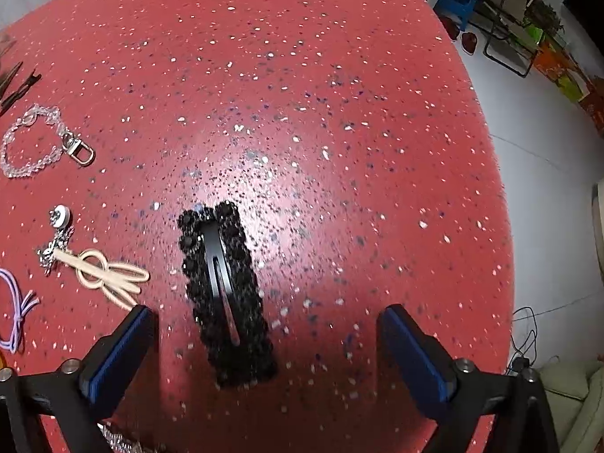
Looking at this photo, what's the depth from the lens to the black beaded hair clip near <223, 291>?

11.0cm

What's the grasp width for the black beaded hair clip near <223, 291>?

2.8cm

